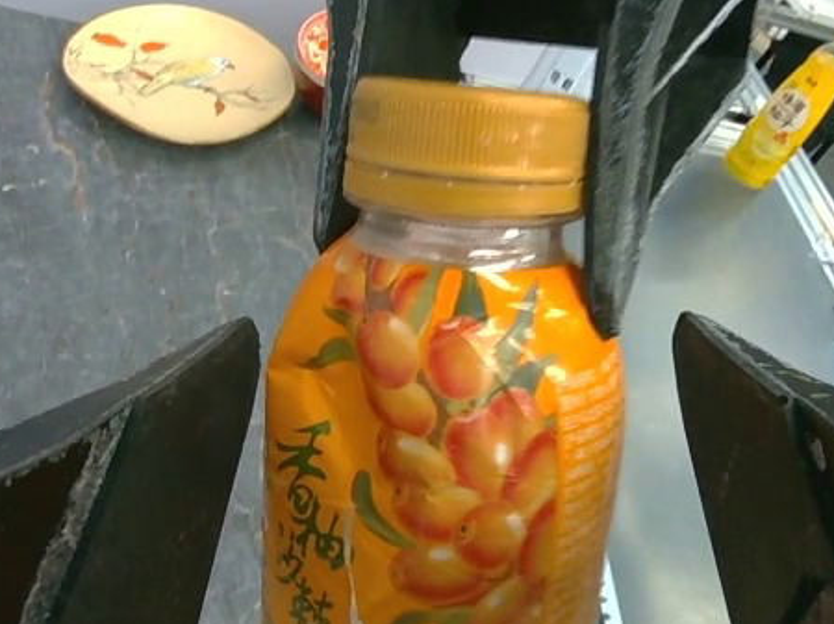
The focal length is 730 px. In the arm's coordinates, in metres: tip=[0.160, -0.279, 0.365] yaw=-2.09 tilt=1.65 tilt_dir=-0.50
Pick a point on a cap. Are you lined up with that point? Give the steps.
Cap: pixel (466, 152)
Where the gripper would land, going straight down: (464, 328)
Gap right in the image ≈ -0.014 m
Gap up in the image ≈ -0.009 m, after correcting for the viewing angle (in raw pixels, the point is above the landing spot)
Image right, in the arm's axes = (cos(yaw), sin(yaw)) = (cos(-2.09), sin(-2.09)) = (-0.496, -0.868)
Image up, in the arm's axes = (-sin(yaw), cos(yaw)) = (0.868, -0.496)
Move = gap right · image right + gap up · image up = -0.014 · (-0.496, -0.868) + (-0.009) · (0.868, -0.496) = (-0.001, 0.017) m
New position = tip + move = (0.160, -0.279) + (-0.001, 0.017) = (0.159, -0.262) m
Distance to move = √((-0.001)² + 0.017²) = 0.017 m
Lined up (within 0.02 m)? 0.017 < 0.02, so yes
